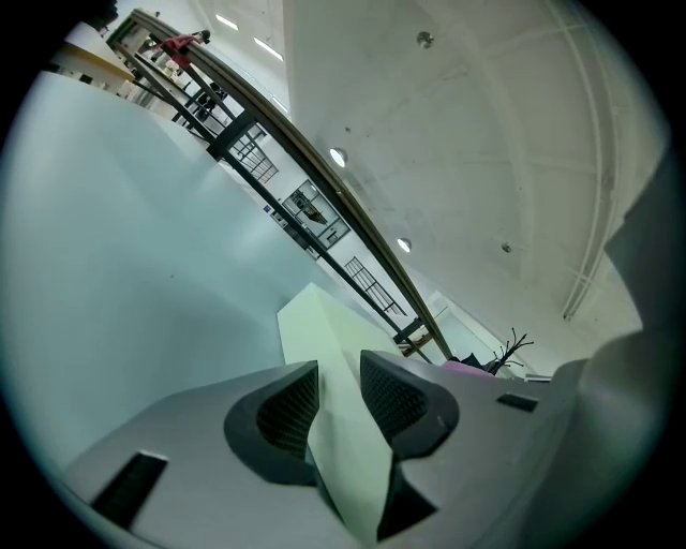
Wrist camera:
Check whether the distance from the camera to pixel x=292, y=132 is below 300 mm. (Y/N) N.
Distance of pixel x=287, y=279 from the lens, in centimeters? 27.6 cm, roughly.
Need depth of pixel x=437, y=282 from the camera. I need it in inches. It's roughly 188.4 in from the lens.
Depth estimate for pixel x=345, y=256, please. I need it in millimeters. It's 7123 mm away.
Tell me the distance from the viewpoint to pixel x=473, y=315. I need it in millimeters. The camera is 4045 mm from pixel x=473, y=315.
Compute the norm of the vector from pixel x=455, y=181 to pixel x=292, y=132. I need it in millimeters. approx 3377 mm
